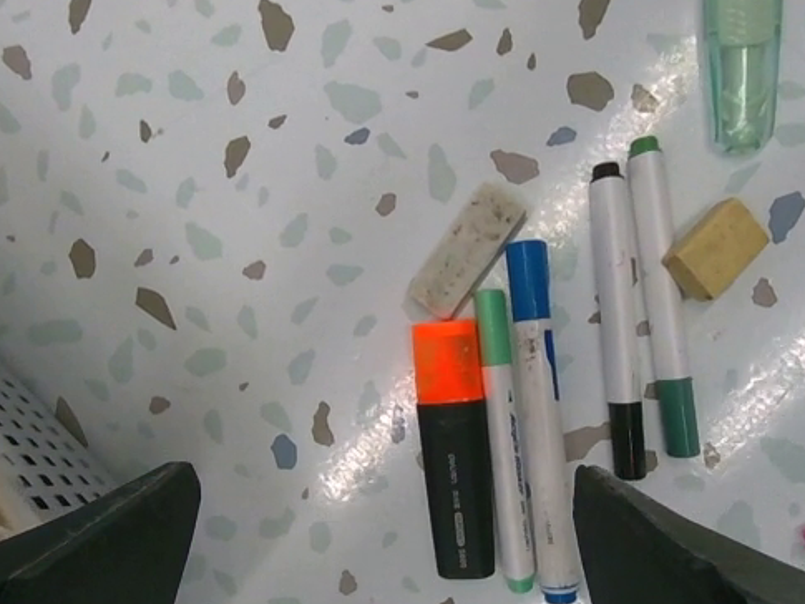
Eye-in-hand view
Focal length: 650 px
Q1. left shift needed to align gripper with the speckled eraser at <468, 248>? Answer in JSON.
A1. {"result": false}

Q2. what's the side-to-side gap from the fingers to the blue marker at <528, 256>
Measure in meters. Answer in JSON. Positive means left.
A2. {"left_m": -0.051}

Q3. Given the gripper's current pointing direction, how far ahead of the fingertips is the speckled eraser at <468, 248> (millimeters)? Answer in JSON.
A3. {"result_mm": 125}

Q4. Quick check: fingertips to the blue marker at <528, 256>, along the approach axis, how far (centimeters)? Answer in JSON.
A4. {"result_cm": 11.7}

